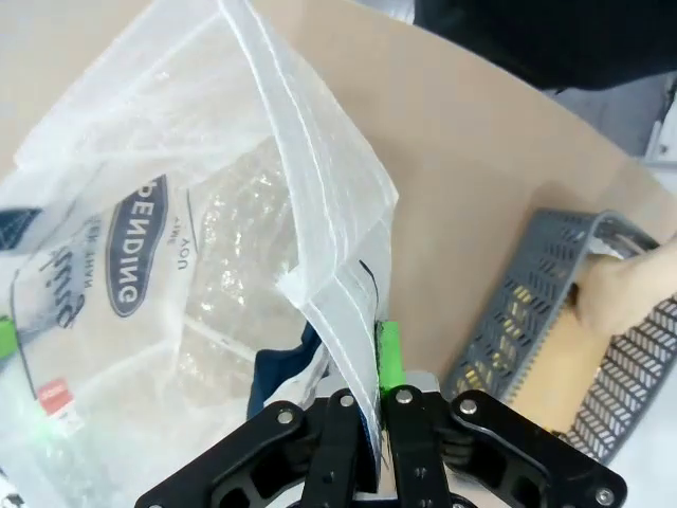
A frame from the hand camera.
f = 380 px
Of the spot at pixel column 266, row 316 and the spot at pixel column 586, row 234, which is a longer way from the camera? Use a full sentence.
Of the pair the spot at pixel column 266, row 316 and the spot at pixel column 586, row 234, the one farther out is the spot at pixel column 266, row 316.

How far from the camera would you say the spot at pixel column 412, row 158 is? Use a full sentence.
The distance between the lens and the spot at pixel column 412, row 158 is 15.5 inches.

Between the spot at pixel column 197, row 220 and the spot at pixel column 535, row 441, what's the distance? Use a full sentence.
As the crow flies, the spot at pixel column 197, row 220 to the spot at pixel column 535, row 441 is 14.2 inches.

what depth is the spot at pixel column 443, row 86 at
Use a full sentence.
The camera sees the spot at pixel column 443, row 86 at a depth of 14.8 inches.

